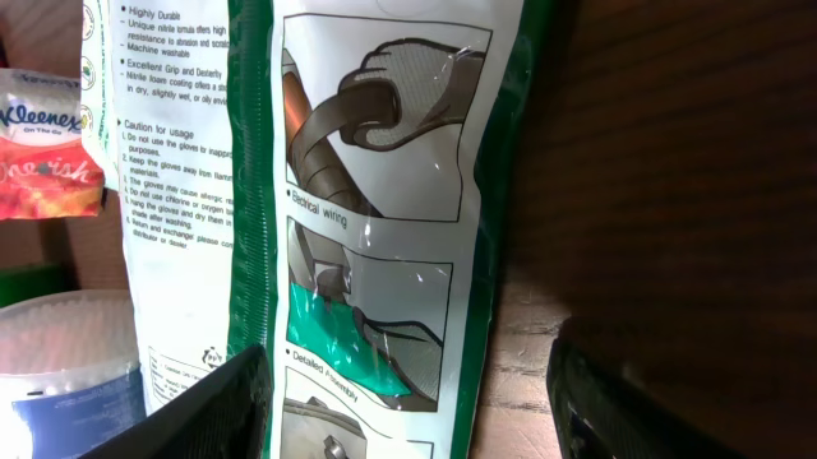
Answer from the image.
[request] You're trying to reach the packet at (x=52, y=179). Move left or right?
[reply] Left.
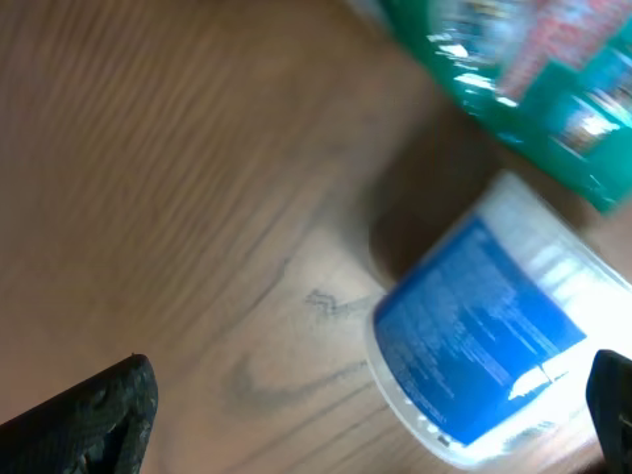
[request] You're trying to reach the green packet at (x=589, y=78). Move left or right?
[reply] Right.
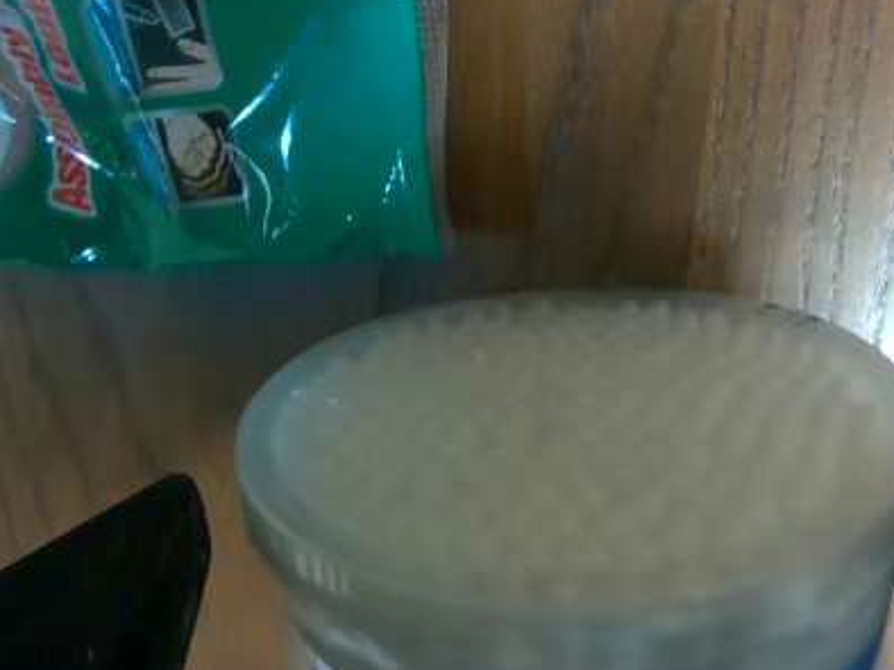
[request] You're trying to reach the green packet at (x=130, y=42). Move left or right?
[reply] Left.
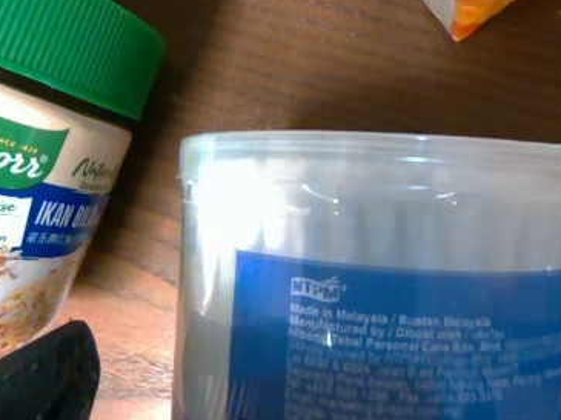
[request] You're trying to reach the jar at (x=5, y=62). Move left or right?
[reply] Left.
